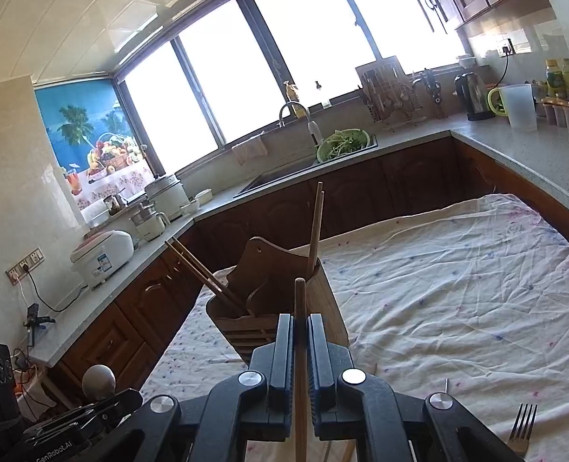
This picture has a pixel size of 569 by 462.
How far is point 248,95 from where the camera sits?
1941mm

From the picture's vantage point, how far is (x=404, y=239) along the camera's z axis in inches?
21.03

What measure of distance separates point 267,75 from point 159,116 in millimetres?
1005

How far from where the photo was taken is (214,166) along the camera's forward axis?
2.037 m

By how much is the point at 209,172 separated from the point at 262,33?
111.5cm

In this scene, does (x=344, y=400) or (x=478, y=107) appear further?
(x=478, y=107)

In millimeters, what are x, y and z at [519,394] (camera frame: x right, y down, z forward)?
(235, 160, 177)

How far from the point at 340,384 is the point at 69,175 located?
2.104m

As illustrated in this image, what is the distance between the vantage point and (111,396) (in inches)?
6.77

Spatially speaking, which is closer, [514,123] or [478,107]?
[514,123]

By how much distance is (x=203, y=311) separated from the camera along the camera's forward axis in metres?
0.641

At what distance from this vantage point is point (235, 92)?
6.401ft

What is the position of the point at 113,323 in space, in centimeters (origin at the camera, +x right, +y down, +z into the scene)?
(-69.8, 36.0, 96.4)

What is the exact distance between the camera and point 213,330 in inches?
21.41

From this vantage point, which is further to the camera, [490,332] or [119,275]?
[119,275]

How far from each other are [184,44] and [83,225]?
157.1cm

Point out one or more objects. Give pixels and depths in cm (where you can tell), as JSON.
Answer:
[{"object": "wooden chopstick", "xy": [300, 375]}, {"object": "fork", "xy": [521, 426]}, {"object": "holder", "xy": [272, 301], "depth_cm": 34.1}]

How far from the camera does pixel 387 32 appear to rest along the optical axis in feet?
4.862
